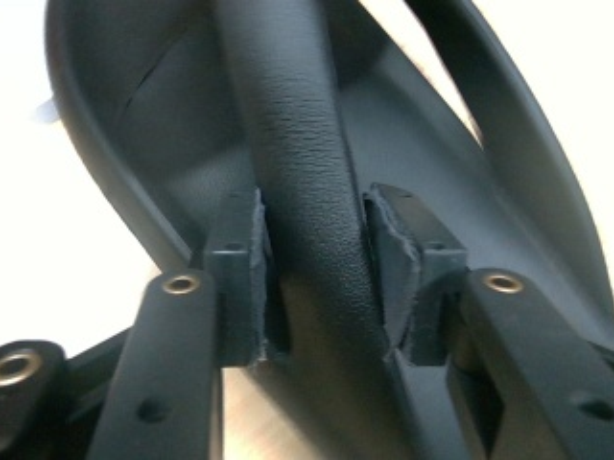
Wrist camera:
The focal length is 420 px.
For the log: distance between the surface at x=517, y=215 and the surface at x=394, y=27, in mm? Digits only. 100
Work out how far the surface at x=517, y=215 is from the camera's viewpoint. I need it in mm. Digits only. 176
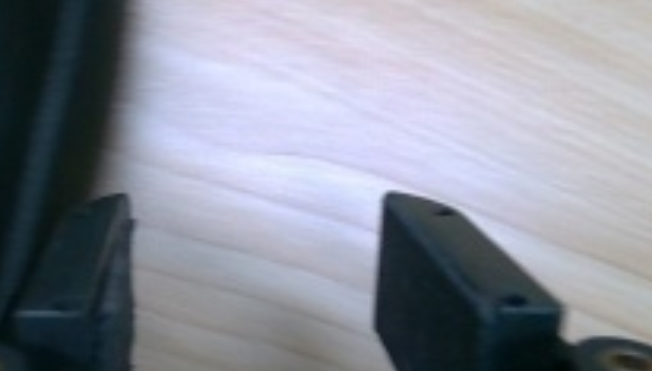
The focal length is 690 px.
For the log: distance between the surface at x=432, y=106 and the surface at x=23, y=229, in mm? Digits only. 87
Work out how far the surface at x=580, y=299 is from the camera's viewpoint. I need it in mm. Digits only. 145
